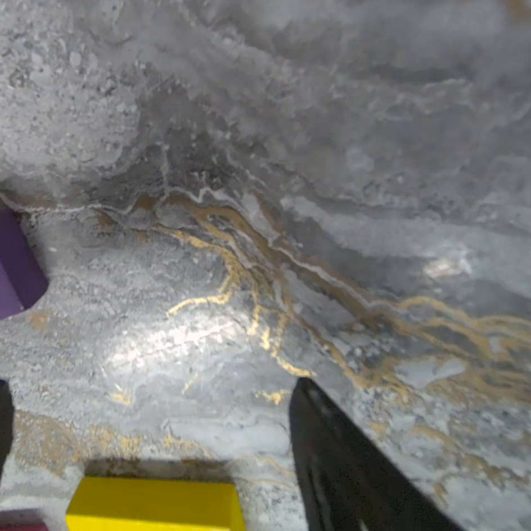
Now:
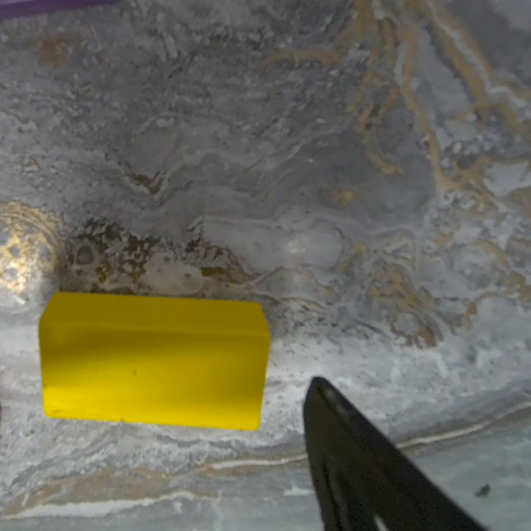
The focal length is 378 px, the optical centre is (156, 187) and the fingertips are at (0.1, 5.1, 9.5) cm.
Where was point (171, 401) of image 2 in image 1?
out of view
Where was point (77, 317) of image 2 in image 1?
[90, 508]
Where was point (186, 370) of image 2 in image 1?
out of view
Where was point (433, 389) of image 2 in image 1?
out of view
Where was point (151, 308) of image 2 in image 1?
[145, 495]
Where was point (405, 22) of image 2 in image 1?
[270, 267]
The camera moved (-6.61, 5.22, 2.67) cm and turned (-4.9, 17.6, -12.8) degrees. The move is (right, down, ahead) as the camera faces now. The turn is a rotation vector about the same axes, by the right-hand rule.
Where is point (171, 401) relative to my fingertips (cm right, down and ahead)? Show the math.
In image 1: out of view, so can't triangulate
Depth by eye: about 10.3 cm
Right of the camera: about 0.4 cm
Down from the camera: about 5.5 cm
Offset = (right, down, depth) - fingertips = (0.4, 5.5, 10.3) - (0.1, 5.1, 9.5) = (0.3, 0.4, 0.8) cm
If I closed now, would that point be between the fingertips? maybe
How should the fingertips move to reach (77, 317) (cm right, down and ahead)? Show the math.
In image 1: (90, 508)
Lens distortion: small
With the camera's turn undone = (90, 508) rotated by (4.9, -17.6, 12.8) degrees = (-105, 458)
Shift in x = -105 - 77 = -182 px
Pixels from centre = -105 - 156 = -261 px
Depth = (focal length * move right - pixels from centre * move ahead) / shift = (378 * (-6.61) - (-261) * 2.67) / (-182) = (-2498.58 - (-696.87)) / (-182) = -1801.71 / (-182) = 9.9 cm
Right of the camera: about -2.1 cm
Down from the camera: about 3.2 cm
Offset = (right, down, depth) - fingertips = (-2.1, 3.2, 9.9) - (0.1, 5.1, 9.5) = (-2.2, -1.9, 0.4) cm
If I closed now, would that point be between the fingertips? maybe
